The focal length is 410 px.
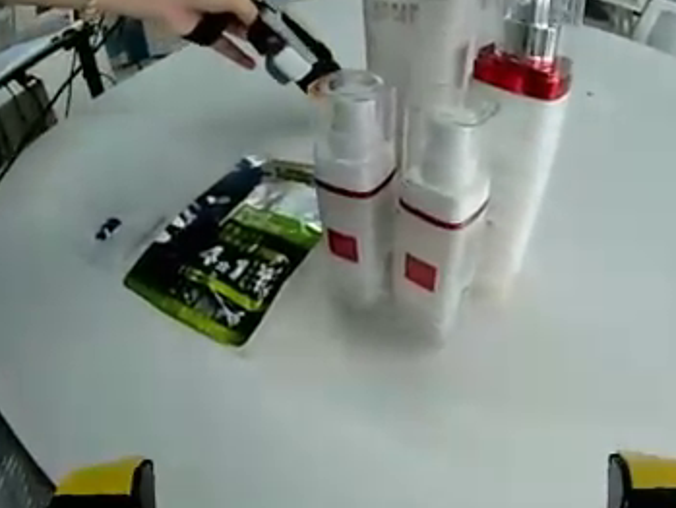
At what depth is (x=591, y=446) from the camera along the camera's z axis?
0.489ft

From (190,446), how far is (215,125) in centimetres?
33.4

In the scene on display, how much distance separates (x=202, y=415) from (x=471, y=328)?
0.477ft

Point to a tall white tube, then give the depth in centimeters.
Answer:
[419,0], 14.7 centimeters

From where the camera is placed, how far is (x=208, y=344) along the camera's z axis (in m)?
0.214

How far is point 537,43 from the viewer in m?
0.129

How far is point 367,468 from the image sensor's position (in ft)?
0.524

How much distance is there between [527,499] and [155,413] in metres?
0.183

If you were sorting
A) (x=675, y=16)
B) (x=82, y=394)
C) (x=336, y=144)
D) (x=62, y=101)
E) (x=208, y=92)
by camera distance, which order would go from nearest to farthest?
1. (x=336, y=144)
2. (x=82, y=394)
3. (x=208, y=92)
4. (x=675, y=16)
5. (x=62, y=101)

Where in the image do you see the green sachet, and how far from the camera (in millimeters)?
(227, 258), 253 millimeters

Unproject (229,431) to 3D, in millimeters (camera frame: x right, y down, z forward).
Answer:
(-53, 83, 177)

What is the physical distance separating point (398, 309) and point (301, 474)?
8.9 centimetres

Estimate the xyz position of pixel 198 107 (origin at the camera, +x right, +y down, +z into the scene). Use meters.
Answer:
(-0.169, -0.176, 0.453)

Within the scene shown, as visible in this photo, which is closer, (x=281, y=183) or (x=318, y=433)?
(x=318, y=433)

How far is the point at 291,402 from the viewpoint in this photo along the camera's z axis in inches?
7.32

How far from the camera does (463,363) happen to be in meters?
0.191

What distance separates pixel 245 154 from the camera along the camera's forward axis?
355 millimetres

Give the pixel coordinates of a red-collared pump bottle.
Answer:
(527, 146)

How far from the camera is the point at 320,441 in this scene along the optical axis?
171 millimetres

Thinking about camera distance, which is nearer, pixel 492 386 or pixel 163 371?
pixel 492 386
